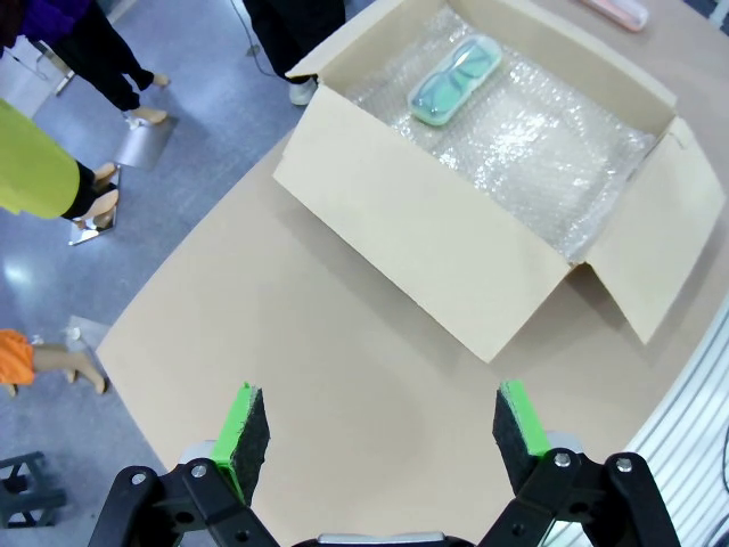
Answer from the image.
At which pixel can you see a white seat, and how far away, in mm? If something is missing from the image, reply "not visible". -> not visible
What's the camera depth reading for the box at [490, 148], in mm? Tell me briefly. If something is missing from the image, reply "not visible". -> Seen from the camera, the box at [490, 148] lies at a depth of 489 mm.
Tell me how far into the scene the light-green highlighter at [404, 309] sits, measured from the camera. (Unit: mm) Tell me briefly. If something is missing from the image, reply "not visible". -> not visible
